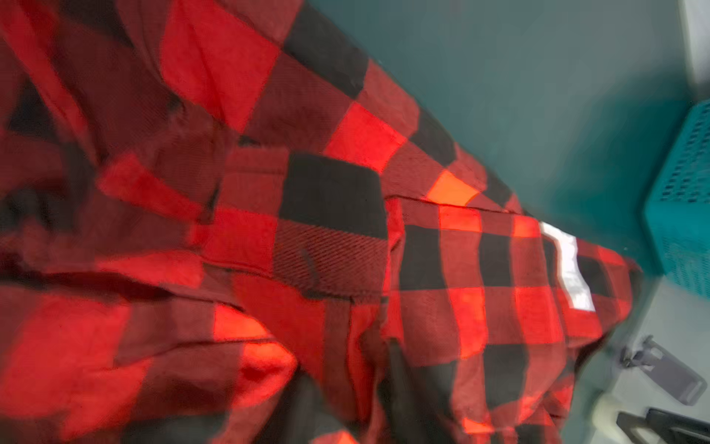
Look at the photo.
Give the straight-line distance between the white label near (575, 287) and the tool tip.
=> About 10.5 inches
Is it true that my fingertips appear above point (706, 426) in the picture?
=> Yes
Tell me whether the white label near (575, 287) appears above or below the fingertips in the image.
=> Above
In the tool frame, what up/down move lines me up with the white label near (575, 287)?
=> 3.2 inches down
